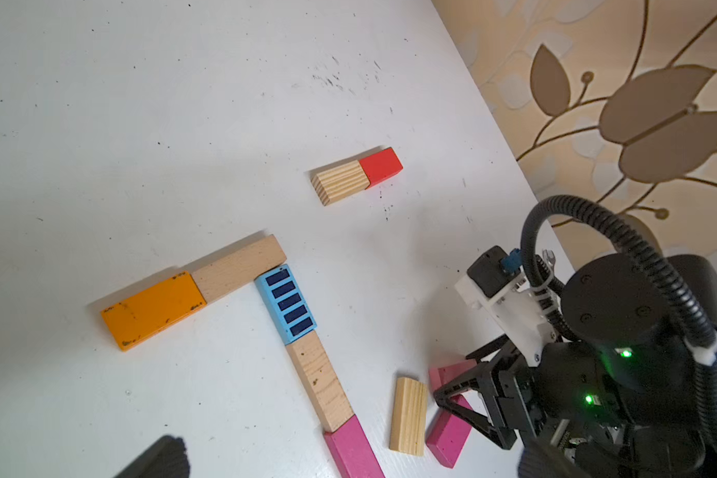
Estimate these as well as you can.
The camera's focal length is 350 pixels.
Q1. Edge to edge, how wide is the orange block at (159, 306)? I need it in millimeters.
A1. 28

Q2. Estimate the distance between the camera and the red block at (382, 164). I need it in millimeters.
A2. 398

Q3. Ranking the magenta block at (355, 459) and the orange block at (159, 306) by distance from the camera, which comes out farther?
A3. magenta block

